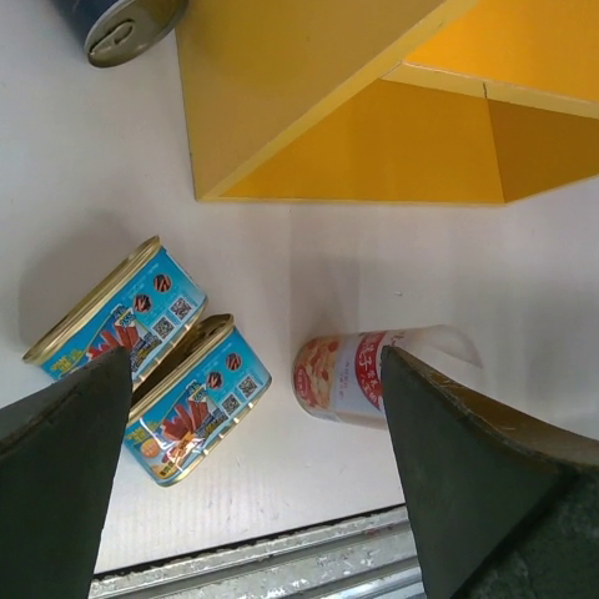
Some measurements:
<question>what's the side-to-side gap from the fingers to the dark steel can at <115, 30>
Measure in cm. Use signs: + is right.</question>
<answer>-8</answer>
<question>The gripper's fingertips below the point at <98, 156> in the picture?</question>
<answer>yes</answer>
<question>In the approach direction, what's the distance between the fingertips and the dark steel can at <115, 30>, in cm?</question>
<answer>23</answer>
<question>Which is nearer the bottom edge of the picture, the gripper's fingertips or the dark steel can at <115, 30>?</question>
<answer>the gripper's fingertips</answer>
